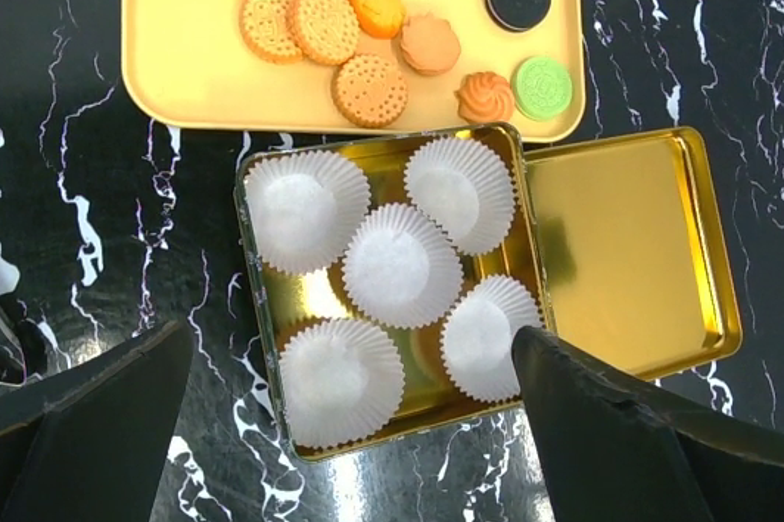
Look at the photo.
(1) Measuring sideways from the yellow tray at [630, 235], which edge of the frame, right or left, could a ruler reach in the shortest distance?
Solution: right
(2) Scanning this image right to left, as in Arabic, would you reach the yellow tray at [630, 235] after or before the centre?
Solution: before
